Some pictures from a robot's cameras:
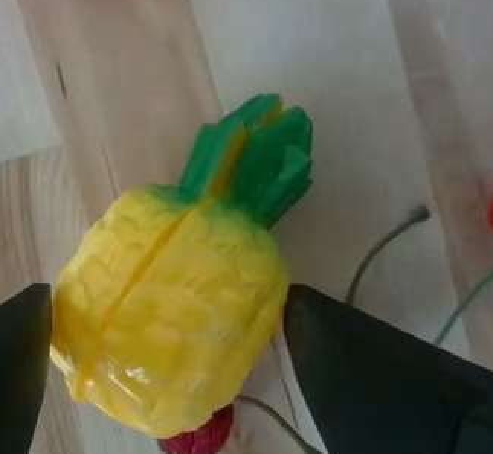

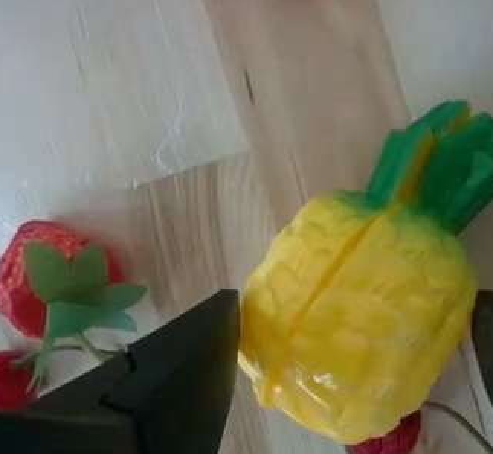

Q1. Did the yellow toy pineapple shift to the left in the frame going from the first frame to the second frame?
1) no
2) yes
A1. 1

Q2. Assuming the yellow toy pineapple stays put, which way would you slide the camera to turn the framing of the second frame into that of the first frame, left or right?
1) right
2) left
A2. 1

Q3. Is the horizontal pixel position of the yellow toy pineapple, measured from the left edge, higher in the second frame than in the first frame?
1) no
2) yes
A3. 2

